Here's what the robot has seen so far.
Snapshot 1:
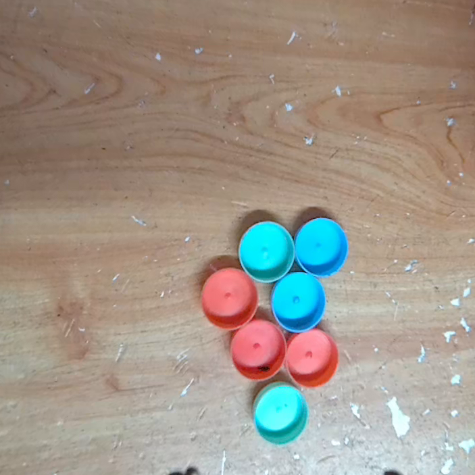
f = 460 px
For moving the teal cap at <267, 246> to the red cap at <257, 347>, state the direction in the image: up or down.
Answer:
down
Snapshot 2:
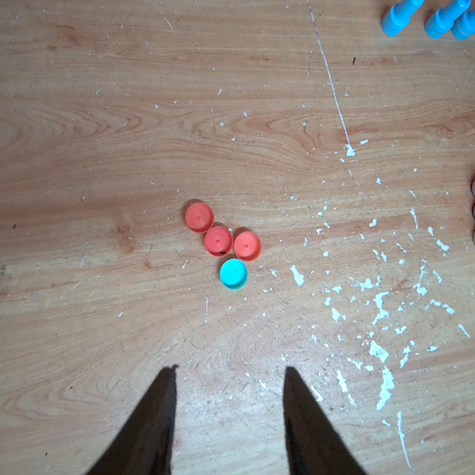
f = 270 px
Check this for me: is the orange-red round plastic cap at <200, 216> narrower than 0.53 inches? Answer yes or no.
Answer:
no
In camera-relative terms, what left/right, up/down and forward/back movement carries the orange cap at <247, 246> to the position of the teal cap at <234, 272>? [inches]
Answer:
left: 0.5 inches, then down: 0.9 inches, then back: 0.2 inches
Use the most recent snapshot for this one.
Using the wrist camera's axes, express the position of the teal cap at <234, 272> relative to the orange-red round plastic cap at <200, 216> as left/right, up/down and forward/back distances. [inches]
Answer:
right: 1.3 inches, then down: 1.9 inches, then back: 0.1 inches
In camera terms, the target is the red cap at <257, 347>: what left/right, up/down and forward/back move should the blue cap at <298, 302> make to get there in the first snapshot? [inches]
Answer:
left: 0.8 inches, then down: 0.8 inches, then back: 0.2 inches
